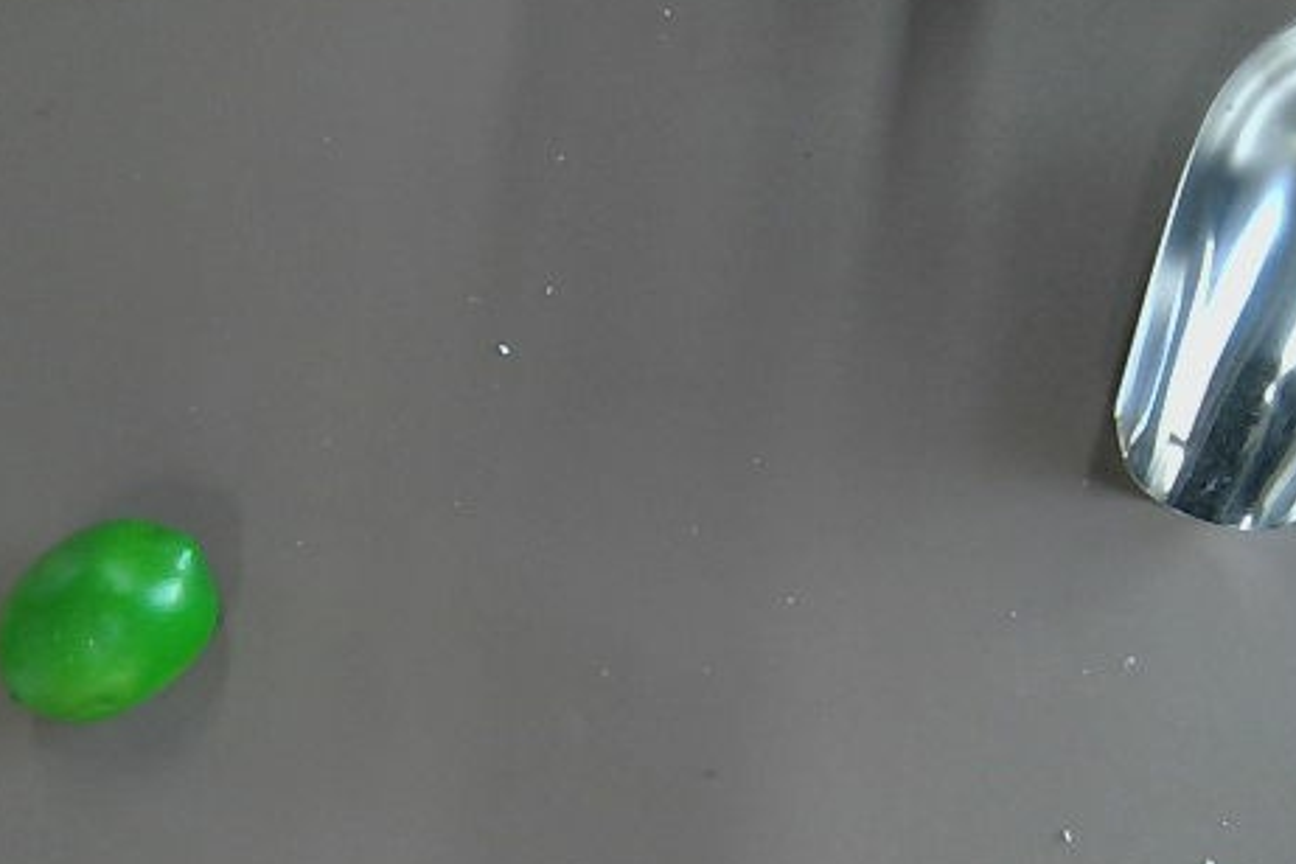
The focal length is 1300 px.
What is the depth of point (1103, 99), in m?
0.394
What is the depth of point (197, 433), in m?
0.419
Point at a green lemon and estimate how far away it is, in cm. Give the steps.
Position in the image: (110, 612)
Edges: (1, 671), (207, 568)
Span in pixels = √((207 - 1)² + (671 - 568)²) = 230 px
Actual span ≈ 6.6 cm
Distance from the camera = focal length × actual span / span in pixels = 1300 × 6.6 / 230 = 37.3 cm
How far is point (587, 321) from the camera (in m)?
0.407
